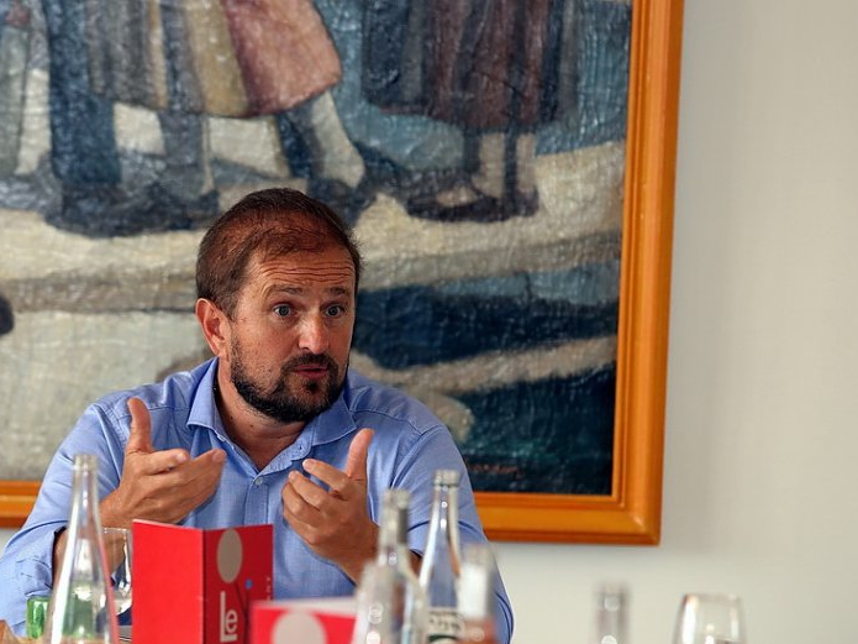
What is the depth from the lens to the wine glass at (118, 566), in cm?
569.5
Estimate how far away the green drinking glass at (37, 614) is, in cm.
575.4
